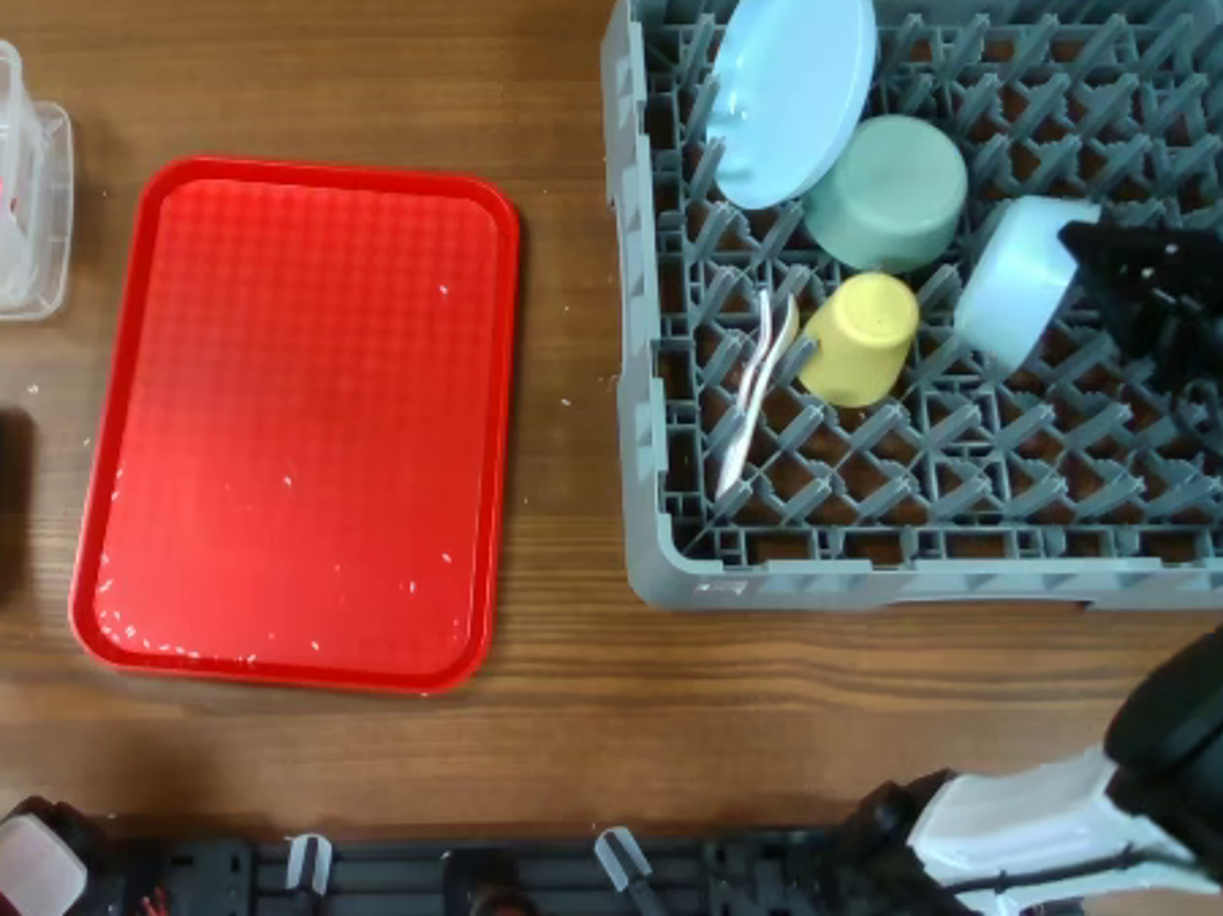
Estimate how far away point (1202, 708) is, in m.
0.454
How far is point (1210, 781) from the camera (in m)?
0.457
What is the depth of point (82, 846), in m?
0.706
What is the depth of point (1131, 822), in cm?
50.6
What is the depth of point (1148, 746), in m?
0.468
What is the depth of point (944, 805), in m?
0.671
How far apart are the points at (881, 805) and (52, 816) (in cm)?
47.6
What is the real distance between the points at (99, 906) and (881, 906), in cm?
46.5
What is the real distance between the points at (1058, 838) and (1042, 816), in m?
0.011
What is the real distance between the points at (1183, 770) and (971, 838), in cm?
18.3
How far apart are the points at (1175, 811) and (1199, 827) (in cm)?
0.9
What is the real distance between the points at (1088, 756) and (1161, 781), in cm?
10.1
